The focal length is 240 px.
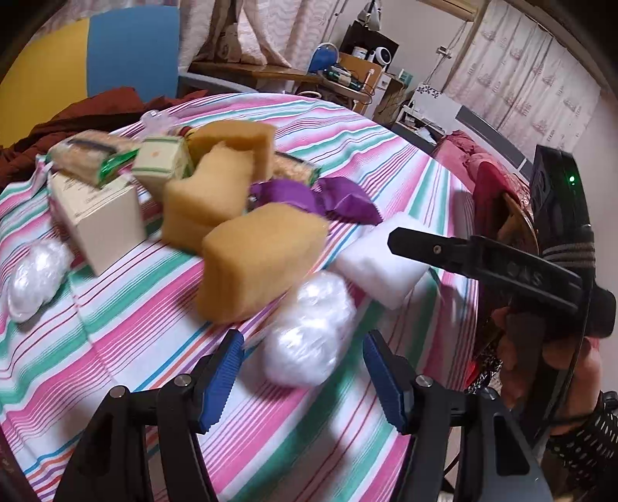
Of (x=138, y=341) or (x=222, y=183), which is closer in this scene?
(x=138, y=341)

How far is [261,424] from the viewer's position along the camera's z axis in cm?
10.4

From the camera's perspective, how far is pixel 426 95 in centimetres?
188.3

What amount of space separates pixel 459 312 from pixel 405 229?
0.413ft

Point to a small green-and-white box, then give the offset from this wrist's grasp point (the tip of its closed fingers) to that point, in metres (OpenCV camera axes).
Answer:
[162,162], offset (-0.087, -0.101, -0.013)

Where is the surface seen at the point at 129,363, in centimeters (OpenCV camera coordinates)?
(-9.8, 5.2, 9.9)

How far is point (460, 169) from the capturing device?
3.102 ft

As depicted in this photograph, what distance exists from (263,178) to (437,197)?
325 mm

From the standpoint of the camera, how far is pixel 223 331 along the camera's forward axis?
0.131 meters

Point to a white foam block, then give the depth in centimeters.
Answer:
(381, 263), 16.2 centimeters

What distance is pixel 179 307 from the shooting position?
0.130 metres

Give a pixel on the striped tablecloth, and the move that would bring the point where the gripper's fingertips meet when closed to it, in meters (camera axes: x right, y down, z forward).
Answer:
(128, 340), offset (-0.102, 0.006, -0.024)

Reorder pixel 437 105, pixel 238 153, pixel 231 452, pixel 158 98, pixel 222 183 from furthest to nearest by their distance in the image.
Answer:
pixel 437 105
pixel 158 98
pixel 238 153
pixel 222 183
pixel 231 452

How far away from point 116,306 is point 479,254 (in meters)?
0.206

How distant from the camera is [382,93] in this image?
1737 mm

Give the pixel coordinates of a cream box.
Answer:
(101,216)

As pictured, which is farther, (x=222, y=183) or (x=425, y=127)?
(x=425, y=127)

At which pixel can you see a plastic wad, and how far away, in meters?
[309,336], 0.107 meters

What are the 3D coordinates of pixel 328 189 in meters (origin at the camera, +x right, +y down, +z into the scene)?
(0.024, -0.077, 0.220)

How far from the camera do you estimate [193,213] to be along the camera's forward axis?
134 millimetres

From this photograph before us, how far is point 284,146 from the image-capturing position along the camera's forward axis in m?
0.306

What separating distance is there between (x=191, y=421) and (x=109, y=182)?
6.03 inches
